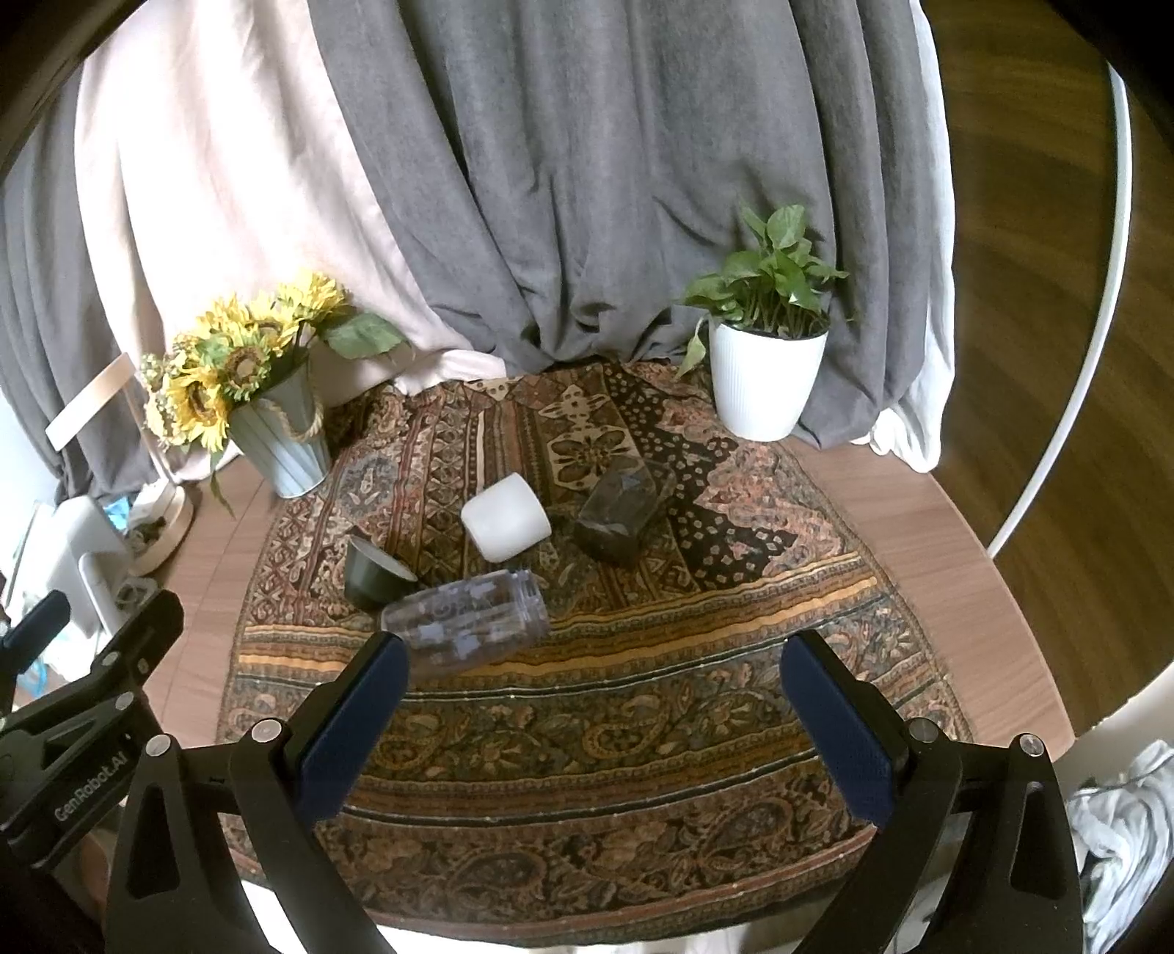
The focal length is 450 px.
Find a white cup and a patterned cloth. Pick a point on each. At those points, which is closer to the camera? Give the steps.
White cup: pixel (503, 521), depth ≈ 39.1 cm
Patterned cloth: pixel (617, 783), depth ≈ 27.0 cm
Compare the depths: 27.0 < 39.1
Answer: patterned cloth
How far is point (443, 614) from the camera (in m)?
0.310
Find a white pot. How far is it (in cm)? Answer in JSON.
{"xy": [764, 379], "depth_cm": 45.4}
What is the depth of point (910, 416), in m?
0.483
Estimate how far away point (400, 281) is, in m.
0.525
